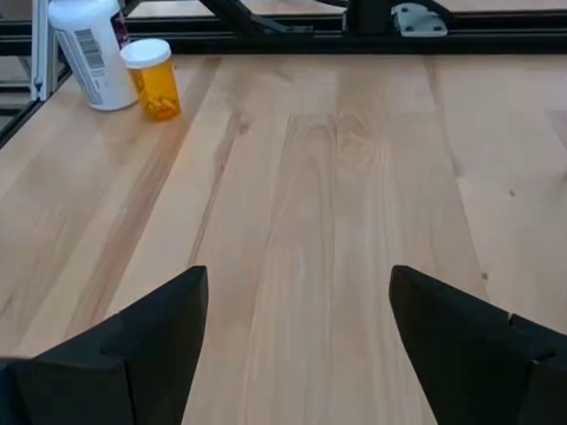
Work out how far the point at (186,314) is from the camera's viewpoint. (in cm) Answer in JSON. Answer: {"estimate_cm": 8.3}
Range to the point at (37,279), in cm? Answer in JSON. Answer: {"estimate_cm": 25.1}
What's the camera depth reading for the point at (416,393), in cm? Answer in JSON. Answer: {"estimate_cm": 19.9}
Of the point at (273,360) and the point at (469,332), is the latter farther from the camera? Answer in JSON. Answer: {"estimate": false}
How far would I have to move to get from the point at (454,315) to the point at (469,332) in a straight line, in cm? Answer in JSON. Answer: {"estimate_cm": 0.5}
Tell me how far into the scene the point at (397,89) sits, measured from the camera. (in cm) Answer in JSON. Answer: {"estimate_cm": 39.7}
